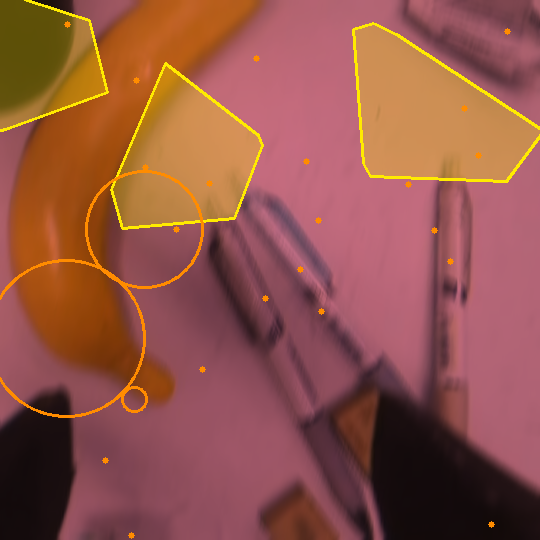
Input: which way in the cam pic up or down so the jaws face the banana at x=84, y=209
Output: up
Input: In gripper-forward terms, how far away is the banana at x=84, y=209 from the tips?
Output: about 4.1 inches
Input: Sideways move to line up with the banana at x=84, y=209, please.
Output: 1.8 inches left
